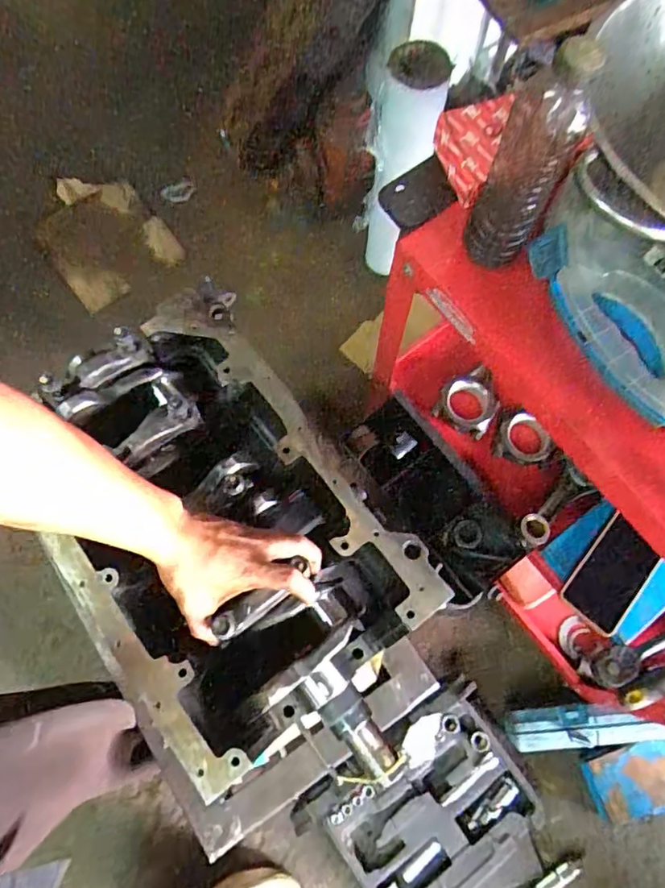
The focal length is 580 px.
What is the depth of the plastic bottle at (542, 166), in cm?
48.5
